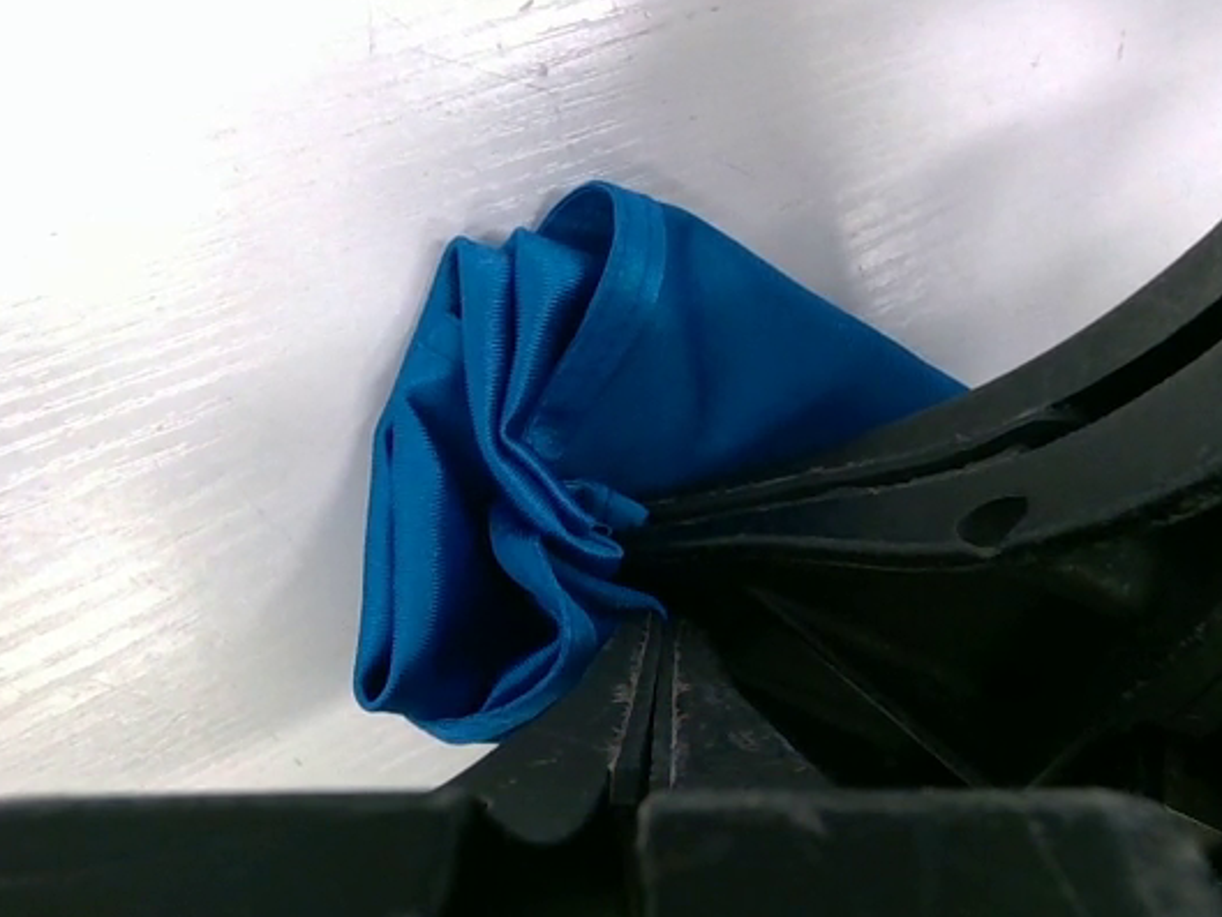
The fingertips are 27 mm off the tabletop.
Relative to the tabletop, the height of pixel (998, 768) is 75 mm.
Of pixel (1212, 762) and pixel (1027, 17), pixel (1027, 17) is lower.
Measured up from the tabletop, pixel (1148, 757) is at 92 mm.
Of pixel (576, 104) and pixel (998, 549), pixel (998, 549) is higher.
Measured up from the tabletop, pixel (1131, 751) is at 90 mm.
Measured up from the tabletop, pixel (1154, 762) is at 93 mm.
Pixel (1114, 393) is 74 mm above the tabletop.
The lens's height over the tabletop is 148 mm.
